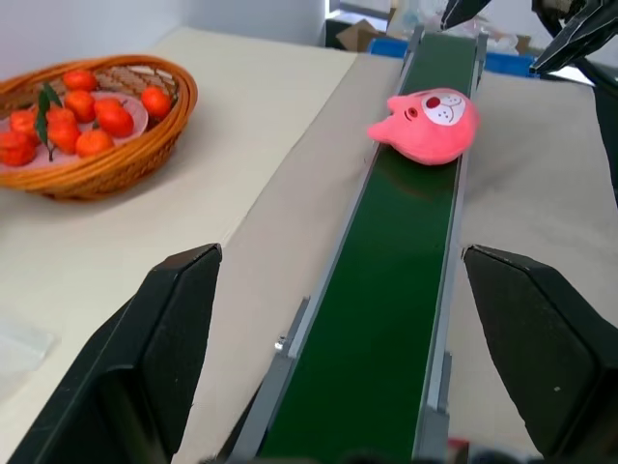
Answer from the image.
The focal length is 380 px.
| more distant: the toy or point [79, 64] | point [79, 64] |
| lens-to-point [393, 117] distance | 37.9 cm |
